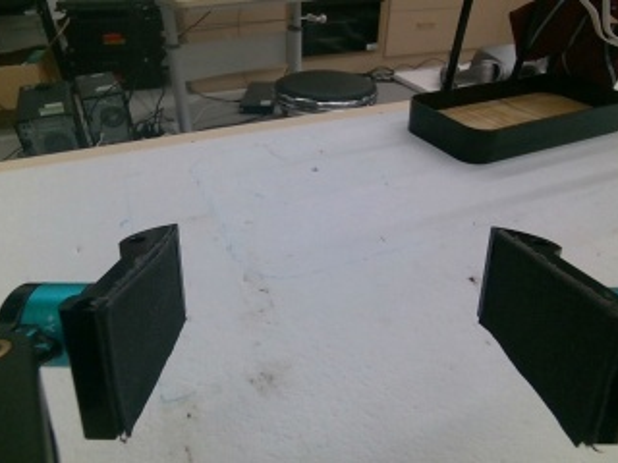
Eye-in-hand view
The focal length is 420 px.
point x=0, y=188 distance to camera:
0.313 m.
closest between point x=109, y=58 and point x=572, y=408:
Point x=572, y=408.
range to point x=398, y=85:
2.650 m.
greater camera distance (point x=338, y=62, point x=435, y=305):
Point x=338, y=62.
